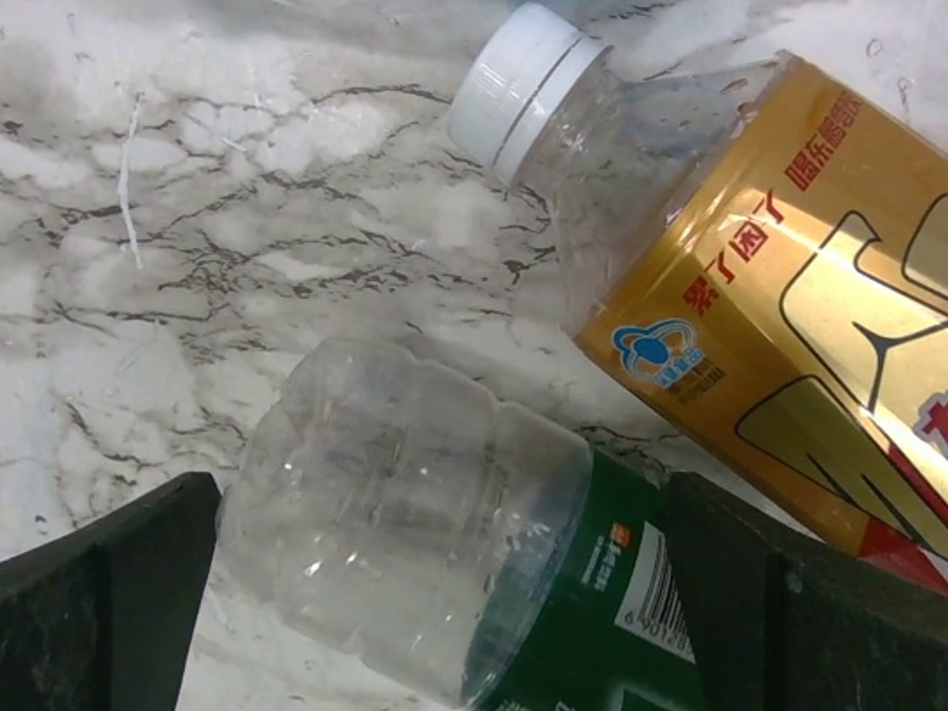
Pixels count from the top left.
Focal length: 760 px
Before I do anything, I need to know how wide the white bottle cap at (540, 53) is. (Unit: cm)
1.6cm
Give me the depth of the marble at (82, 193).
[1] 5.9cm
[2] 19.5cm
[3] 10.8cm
[2] 19.5cm
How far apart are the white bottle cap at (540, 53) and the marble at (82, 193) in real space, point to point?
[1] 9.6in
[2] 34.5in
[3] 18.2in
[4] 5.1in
[4] 5.1in
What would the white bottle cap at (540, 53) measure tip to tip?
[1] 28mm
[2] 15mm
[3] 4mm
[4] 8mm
[1] 28mm
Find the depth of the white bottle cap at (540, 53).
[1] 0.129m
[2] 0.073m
[1] 0.129m
